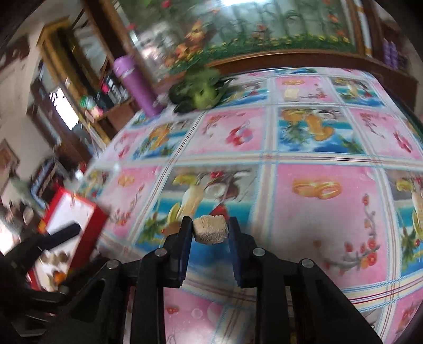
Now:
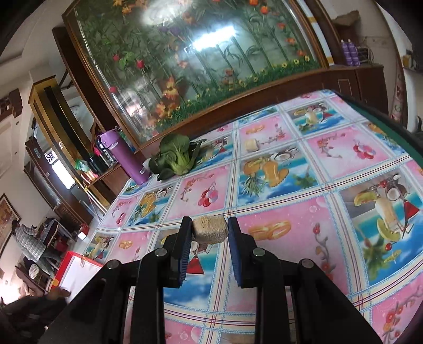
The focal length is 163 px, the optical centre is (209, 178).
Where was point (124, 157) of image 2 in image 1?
[137, 87]
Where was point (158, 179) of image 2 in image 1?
[174, 111]
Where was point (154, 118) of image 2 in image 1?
[172, 58]
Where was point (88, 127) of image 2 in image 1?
[99, 66]
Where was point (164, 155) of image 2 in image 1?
[188, 84]
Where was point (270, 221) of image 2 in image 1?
[318, 177]
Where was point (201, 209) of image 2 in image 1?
[230, 148]
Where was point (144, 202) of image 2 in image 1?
[154, 134]
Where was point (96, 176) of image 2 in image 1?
[100, 114]
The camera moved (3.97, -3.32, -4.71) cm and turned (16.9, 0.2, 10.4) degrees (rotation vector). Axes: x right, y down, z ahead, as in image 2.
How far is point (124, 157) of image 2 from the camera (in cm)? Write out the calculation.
Match in image 1: (137, 87)
Lens distortion: too large to triangulate
Estimated depth ≈ 48.8 cm
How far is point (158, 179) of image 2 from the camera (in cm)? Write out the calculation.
Match in image 1: (174, 111)
Lens distortion: too large to triangulate
Estimated depth ≈ 42.5 cm
